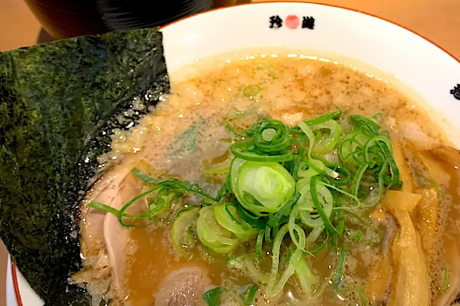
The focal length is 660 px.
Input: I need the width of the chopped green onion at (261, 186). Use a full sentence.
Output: The width across the chopped green onion at (261, 186) works out to 1.0 inches.
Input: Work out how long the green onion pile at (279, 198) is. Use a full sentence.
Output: At full length, the green onion pile at (279, 198) measures close to 4.5 inches.
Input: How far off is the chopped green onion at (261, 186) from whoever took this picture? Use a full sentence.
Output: In this image, the depth of the chopped green onion at (261, 186) is roughly 10.4 inches.
